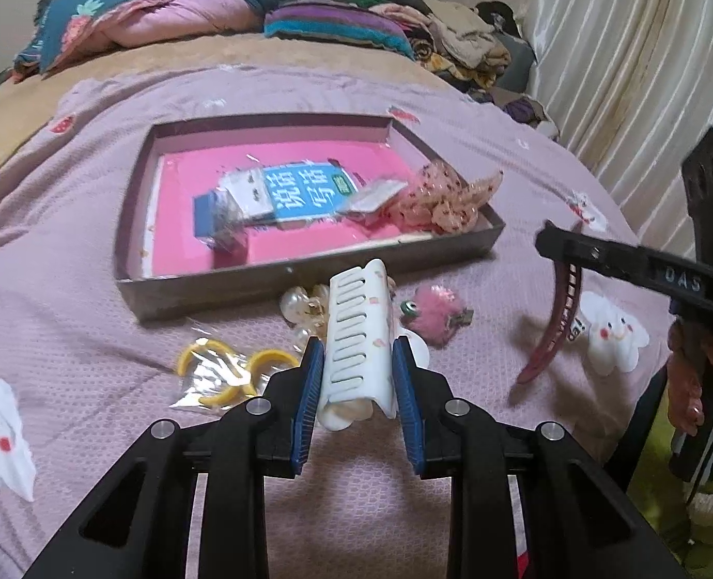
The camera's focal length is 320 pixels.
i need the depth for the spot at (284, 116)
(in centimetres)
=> Estimated at 32.1 cm.
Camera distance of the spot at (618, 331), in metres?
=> Roughly 0.265 m.
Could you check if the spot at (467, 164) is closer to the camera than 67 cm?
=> yep
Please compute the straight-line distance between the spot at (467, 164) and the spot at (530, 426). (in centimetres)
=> I'd say 35.5 cm.
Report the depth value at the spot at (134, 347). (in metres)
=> 0.155 m from the camera.
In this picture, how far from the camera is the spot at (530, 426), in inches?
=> Looks like 7.2 in.
